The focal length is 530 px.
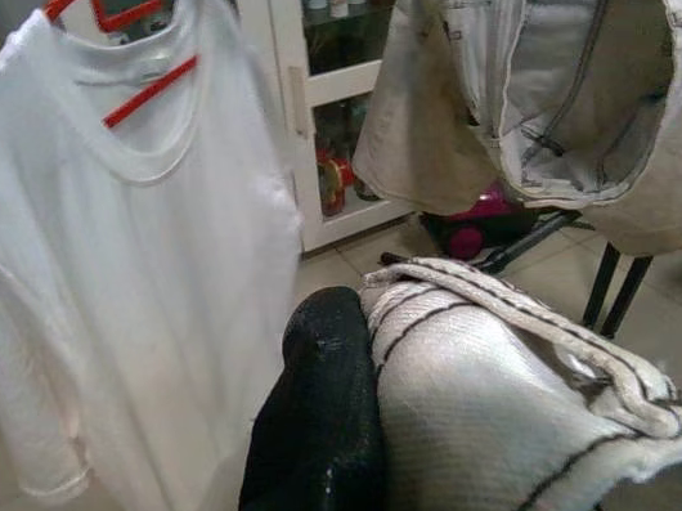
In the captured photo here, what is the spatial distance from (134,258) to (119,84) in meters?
0.13

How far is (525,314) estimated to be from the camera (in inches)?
2.82

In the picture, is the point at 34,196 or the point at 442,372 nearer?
the point at 442,372

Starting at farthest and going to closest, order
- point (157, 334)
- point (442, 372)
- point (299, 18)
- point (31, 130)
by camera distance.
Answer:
1. point (299, 18)
2. point (157, 334)
3. point (31, 130)
4. point (442, 372)

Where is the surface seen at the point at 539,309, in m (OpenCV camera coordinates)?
(0.027, 0.008, 0.073)

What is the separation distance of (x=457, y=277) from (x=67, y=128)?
34.4cm

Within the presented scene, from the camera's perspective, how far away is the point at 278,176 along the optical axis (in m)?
0.56

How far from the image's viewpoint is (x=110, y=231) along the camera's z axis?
39.0 centimetres

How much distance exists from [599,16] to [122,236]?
1.659 feet

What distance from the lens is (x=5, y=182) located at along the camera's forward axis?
0.31m

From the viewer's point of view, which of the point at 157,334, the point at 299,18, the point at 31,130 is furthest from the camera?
the point at 299,18

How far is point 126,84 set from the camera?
384mm

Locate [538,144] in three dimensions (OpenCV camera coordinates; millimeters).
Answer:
(235, -132, 636)

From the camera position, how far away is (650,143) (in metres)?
0.49

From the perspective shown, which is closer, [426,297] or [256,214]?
[426,297]

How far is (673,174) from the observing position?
0.60 m

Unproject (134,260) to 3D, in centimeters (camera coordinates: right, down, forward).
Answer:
(-16.4, 0.4, 41.4)

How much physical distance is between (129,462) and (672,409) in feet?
1.50

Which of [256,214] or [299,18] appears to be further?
[299,18]

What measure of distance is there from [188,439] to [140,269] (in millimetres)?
192

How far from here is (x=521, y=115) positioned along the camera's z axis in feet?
2.04

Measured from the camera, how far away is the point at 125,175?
394mm

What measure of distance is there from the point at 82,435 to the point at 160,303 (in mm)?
119
